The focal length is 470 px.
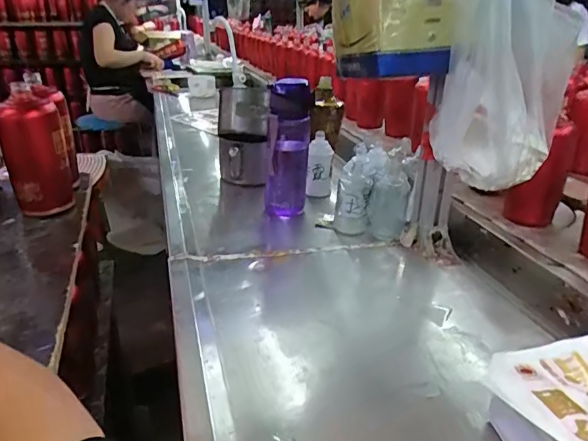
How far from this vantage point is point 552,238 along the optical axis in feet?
2.37

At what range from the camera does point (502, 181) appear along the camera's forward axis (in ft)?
1.73

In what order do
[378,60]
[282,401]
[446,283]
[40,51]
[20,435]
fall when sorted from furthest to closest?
[40,51], [446,283], [378,60], [282,401], [20,435]

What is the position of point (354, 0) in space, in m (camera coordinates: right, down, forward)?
(0.071, -0.258, 0.558)

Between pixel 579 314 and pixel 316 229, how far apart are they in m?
0.38

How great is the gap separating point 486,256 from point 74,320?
1.906ft

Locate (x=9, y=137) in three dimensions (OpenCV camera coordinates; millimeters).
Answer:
(-442, -128, 737)

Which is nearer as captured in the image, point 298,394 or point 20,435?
point 20,435

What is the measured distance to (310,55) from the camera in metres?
1.53

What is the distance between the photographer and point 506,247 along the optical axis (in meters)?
0.67

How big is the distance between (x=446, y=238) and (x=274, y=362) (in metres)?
0.36

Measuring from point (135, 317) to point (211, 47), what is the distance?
1621 mm

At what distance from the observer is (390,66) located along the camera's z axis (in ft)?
1.80

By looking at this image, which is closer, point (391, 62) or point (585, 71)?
point (391, 62)

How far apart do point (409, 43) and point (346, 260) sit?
324 millimetres

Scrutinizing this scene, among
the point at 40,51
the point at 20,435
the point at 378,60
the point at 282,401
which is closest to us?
the point at 20,435

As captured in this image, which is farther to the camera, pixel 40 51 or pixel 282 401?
pixel 40 51

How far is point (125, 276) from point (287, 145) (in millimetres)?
1034

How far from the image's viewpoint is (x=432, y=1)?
0.52 meters

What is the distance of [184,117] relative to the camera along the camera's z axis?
4.522 feet

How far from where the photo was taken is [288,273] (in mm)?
713

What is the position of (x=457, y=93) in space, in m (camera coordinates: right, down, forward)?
(0.193, -0.150, 0.560)

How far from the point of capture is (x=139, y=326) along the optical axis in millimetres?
1427
